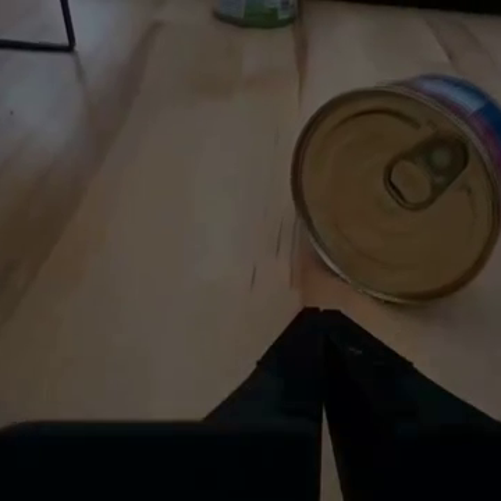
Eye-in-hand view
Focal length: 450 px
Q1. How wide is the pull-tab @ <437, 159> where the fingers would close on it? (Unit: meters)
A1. 0.019 m

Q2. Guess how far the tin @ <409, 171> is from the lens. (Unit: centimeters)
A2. 16.4 cm

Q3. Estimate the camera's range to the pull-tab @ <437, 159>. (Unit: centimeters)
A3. 15.5 cm

